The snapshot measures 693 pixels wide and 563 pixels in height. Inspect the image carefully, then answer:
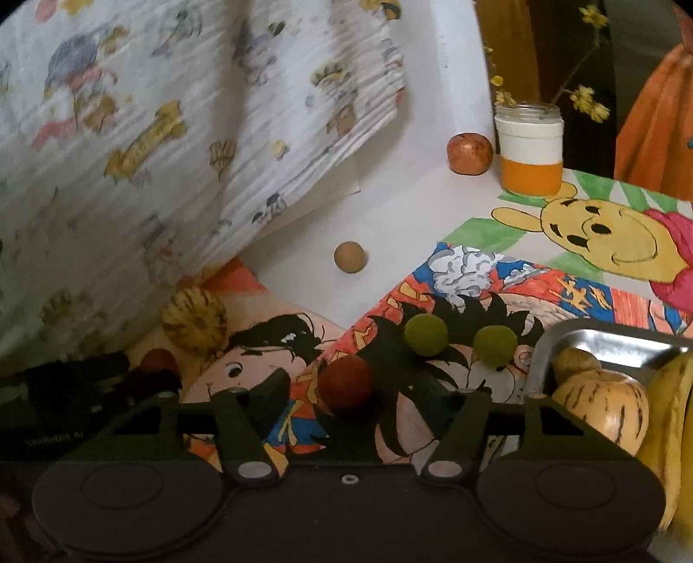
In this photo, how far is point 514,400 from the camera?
15.0 centimetres

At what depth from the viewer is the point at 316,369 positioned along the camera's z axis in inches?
7.91

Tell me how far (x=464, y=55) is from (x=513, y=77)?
8.5cm

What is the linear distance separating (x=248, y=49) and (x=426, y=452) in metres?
0.318

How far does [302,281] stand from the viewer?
0.282m

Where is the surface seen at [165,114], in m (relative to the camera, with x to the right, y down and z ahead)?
(-0.130, -0.130, 0.175)

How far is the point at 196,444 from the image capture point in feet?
0.550

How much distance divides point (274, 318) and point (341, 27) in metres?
0.280

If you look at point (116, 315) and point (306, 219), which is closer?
point (116, 315)

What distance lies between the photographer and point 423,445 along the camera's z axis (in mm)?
146

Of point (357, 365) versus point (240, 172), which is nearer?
point (357, 365)

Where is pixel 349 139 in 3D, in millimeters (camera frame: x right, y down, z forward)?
(-1, -156, 292)

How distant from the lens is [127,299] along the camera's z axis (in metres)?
0.209

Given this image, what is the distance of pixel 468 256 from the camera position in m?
0.255

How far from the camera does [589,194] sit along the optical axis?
29.7cm

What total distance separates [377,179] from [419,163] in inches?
3.24

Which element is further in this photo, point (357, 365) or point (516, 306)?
point (516, 306)

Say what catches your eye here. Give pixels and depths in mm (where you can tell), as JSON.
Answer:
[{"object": "banana", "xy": [674, 429]}, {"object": "striped melon", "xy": [604, 407], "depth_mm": 86}, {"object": "orange-red fruit", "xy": [470, 154], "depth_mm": 373}, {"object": "small brown ball fruit", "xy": [351, 257], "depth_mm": 270}, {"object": "orange band", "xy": [531, 178]}, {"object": "steel tray", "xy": [607, 342], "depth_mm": 147}]
